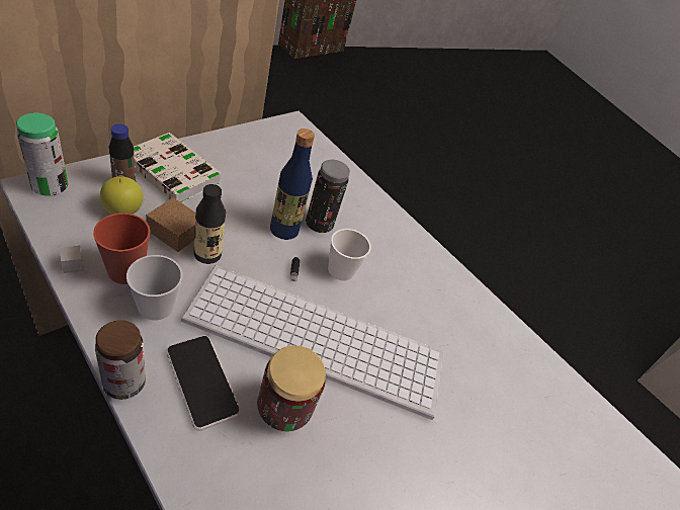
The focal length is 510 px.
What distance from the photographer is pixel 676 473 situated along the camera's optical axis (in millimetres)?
863

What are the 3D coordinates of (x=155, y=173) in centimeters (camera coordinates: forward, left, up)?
(100.5, 37.3, 16.5)

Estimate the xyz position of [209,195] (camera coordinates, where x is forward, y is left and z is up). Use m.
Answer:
(0.812, 0.211, 0.096)

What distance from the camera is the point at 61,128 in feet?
3.668

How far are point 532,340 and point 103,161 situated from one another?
929mm

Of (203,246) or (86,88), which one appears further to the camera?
(86,88)

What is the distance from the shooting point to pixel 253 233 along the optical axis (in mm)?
996

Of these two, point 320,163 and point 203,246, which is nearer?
point 203,246

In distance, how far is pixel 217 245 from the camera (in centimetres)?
89.0

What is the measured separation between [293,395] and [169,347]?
0.236 meters

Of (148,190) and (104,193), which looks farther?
(148,190)

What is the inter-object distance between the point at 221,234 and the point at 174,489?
1.348ft

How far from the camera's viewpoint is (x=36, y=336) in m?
1.531

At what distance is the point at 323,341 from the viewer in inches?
33.25

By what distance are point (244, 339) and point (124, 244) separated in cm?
27.1

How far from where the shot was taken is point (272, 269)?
3.101 ft

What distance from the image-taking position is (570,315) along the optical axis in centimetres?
217.1
